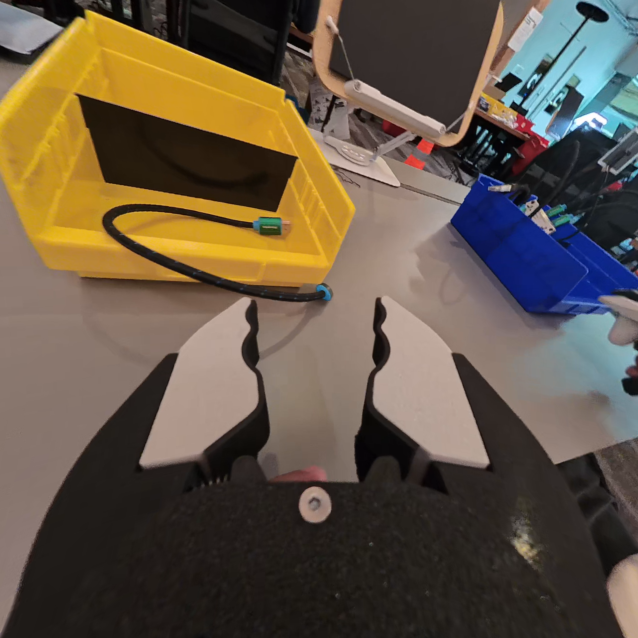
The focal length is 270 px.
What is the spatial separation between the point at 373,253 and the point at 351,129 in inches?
149.06

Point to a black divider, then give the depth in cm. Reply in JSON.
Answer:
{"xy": [186, 155], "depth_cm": 27.3}

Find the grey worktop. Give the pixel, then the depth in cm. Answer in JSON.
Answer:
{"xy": [397, 241], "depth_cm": 44.6}

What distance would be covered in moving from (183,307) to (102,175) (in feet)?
0.567

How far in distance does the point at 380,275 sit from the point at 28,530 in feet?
1.193

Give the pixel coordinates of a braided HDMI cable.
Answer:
[191, 270]

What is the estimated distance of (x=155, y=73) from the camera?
0.314 m

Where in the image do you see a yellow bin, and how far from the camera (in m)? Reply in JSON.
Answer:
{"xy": [310, 186], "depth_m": 0.281}

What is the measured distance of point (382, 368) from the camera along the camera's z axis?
8.4 centimetres

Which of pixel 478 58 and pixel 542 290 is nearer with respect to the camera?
pixel 542 290

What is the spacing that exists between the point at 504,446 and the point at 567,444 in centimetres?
34.7

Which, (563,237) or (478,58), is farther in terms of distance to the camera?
(563,237)

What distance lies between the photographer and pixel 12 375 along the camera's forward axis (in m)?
0.156

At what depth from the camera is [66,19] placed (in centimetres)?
185.2

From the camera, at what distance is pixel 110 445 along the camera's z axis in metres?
0.062

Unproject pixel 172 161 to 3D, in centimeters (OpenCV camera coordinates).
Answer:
(-15.0, -16.2, 27.4)

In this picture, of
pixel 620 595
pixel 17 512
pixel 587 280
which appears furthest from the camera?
pixel 587 280

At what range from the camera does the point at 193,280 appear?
0.760 ft

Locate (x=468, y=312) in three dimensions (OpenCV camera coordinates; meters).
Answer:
(0.219, -0.009, 0.392)

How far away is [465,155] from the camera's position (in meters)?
4.731

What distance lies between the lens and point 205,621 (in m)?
0.037
